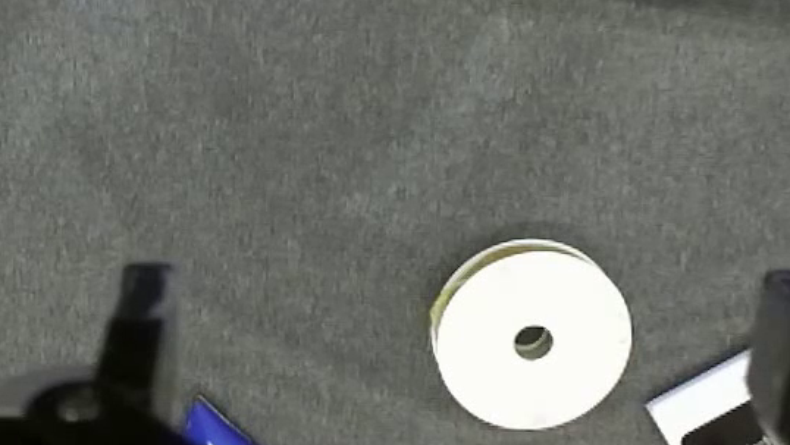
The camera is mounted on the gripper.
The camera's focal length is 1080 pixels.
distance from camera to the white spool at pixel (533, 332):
573 mm.
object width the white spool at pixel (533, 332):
102 mm.
